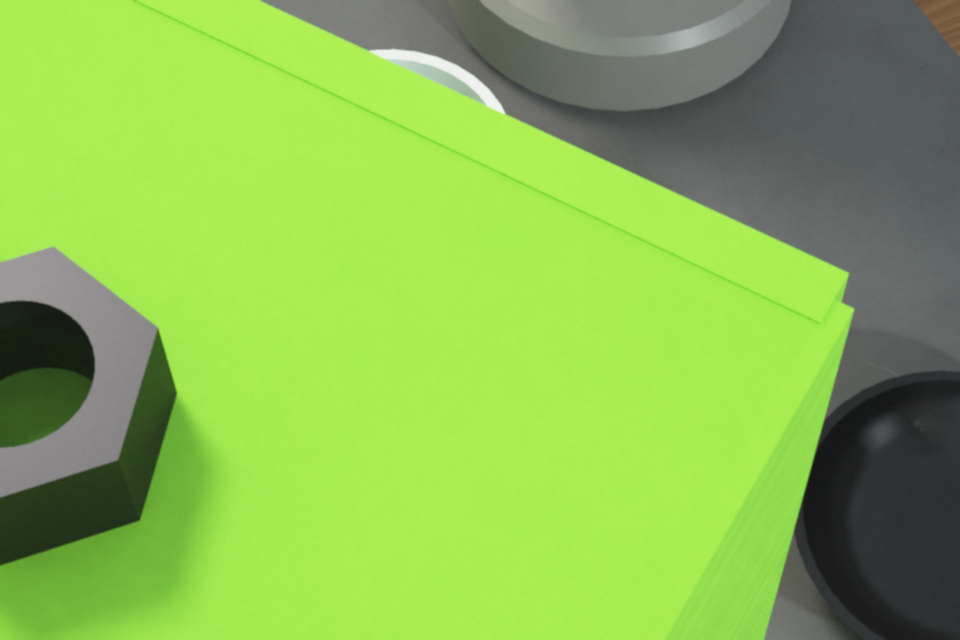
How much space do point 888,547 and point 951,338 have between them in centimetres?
7.3

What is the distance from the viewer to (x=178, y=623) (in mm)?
302

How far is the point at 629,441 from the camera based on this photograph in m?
0.316

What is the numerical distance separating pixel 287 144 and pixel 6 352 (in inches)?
2.36

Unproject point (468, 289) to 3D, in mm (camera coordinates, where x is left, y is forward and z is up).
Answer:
(2, 330, 5)

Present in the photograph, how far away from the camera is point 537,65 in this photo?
63.2cm

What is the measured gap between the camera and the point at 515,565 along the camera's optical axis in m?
0.306

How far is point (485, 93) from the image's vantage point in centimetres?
52.7

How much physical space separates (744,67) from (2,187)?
348 millimetres

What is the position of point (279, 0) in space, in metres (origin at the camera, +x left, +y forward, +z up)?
(0.065, 0.670, 0.104)

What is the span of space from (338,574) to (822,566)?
0.270 metres

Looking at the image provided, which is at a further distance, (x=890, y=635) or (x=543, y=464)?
(x=890, y=635)

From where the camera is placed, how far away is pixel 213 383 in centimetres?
32.2

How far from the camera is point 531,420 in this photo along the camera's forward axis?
1.044 ft

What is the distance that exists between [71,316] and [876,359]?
34.2 cm

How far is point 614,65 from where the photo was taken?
62.1 cm

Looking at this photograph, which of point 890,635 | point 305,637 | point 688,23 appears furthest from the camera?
point 688,23

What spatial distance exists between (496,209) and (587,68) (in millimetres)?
293

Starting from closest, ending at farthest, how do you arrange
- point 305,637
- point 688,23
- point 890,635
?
1. point 305,637
2. point 890,635
3. point 688,23

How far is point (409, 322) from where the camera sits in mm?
327

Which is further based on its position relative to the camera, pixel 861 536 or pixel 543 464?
pixel 861 536

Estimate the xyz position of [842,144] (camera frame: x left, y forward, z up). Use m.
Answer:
(-0.112, 0.637, 0.054)
